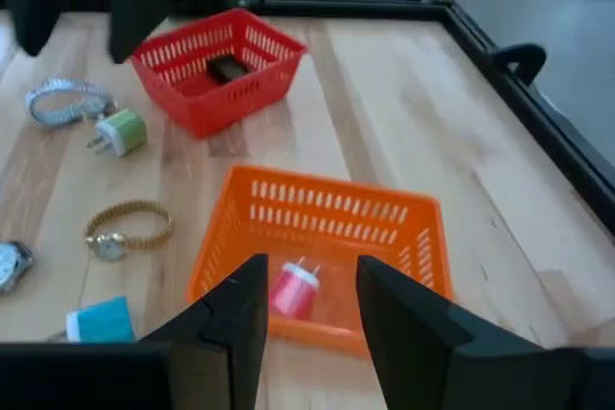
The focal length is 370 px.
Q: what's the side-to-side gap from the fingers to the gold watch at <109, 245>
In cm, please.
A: Left by 13.6 centimetres
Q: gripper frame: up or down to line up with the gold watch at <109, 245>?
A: Down
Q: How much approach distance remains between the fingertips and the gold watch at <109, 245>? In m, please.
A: ~0.150 metres
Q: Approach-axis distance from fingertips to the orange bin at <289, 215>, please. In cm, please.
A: ~17.2 centimetres
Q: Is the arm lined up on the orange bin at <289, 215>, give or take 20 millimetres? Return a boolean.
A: False
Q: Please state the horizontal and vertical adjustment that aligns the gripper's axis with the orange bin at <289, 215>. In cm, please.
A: Left by 0.2 centimetres; down by 5.2 centimetres
